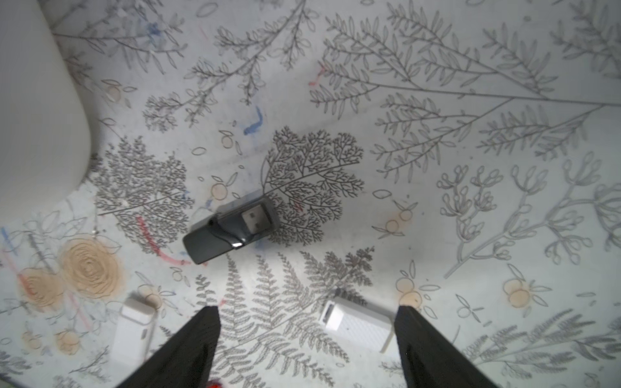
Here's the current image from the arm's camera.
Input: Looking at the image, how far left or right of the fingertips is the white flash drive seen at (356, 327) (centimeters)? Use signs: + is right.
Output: 2.8
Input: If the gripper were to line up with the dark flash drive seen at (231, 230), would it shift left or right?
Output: left
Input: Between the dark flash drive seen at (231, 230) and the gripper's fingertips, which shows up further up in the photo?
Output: the dark flash drive seen at (231, 230)
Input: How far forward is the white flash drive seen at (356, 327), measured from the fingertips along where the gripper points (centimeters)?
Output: 2.0
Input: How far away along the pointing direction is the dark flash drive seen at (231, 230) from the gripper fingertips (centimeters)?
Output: 3.2
